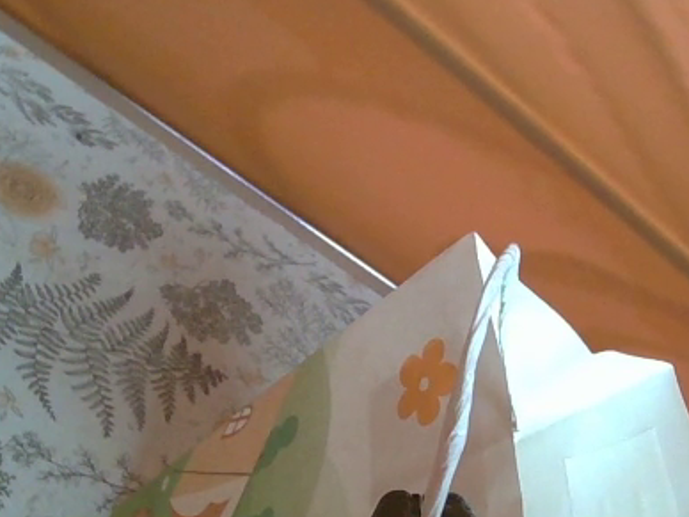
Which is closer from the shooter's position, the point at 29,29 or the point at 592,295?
the point at 29,29

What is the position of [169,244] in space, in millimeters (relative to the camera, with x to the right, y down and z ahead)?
(-119, -9, 490)

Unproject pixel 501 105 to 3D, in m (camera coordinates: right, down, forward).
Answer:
(0.119, -0.115, 0.517)

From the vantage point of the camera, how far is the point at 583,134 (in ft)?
1.698

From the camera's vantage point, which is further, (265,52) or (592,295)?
(592,295)

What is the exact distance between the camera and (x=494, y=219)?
583 millimetres

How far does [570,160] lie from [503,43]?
0.361ft

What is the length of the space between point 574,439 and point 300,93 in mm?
383

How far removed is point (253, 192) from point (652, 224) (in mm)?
331

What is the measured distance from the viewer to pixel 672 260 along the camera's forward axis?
1.886 ft

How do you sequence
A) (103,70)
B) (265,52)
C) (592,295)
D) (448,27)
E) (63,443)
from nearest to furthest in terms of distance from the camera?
(63,443) → (448,27) → (265,52) → (103,70) → (592,295)

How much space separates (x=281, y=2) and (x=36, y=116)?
0.599 ft

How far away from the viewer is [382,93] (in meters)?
0.530

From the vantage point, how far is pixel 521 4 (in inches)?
18.40

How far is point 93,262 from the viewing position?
0.445 metres

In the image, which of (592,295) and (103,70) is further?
(592,295)

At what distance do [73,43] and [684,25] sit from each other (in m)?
0.445

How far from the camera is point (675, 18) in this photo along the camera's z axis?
45.1 centimetres

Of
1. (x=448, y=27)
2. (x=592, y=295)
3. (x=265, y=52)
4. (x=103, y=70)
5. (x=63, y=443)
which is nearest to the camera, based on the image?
(x=63, y=443)

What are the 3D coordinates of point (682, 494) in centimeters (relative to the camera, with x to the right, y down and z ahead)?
(11.0, 7.7, 21.3)

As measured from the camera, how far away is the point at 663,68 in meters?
0.474

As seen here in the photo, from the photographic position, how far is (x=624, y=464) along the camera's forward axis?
224 mm

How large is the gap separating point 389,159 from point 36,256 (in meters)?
0.271
